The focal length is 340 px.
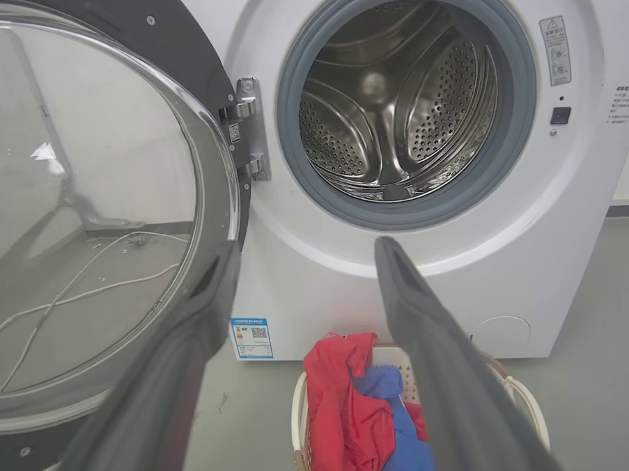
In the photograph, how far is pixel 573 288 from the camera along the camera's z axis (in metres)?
0.549

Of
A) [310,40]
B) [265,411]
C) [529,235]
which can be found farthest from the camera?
[265,411]

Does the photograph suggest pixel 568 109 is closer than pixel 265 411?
Yes

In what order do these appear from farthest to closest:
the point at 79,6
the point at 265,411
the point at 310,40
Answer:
the point at 265,411, the point at 310,40, the point at 79,6

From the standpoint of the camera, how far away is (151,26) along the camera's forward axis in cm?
29.9

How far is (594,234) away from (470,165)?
21.5cm

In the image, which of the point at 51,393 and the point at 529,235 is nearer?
the point at 51,393

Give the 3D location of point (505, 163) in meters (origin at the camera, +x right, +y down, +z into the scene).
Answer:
(0.270, -0.102, 0.472)

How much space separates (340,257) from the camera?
0.567 metres

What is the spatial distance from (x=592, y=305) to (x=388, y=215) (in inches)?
24.75

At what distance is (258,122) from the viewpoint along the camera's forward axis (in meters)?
0.466

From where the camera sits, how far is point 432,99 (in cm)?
72.4

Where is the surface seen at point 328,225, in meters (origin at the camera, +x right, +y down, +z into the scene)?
(0.021, -0.017, 0.542)

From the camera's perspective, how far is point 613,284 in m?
0.831

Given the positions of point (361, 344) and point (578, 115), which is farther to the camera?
point (361, 344)

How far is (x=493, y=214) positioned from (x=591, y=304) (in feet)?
1.673

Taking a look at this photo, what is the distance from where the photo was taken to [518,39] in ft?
1.285

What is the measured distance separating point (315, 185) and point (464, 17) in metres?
0.289

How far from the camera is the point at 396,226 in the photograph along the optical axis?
0.532 meters

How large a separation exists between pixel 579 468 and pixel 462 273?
0.342 m

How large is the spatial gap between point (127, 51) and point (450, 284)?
0.527 meters

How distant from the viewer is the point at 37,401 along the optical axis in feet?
0.831

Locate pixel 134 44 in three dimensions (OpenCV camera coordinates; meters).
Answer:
(-0.157, -0.167, 0.289)
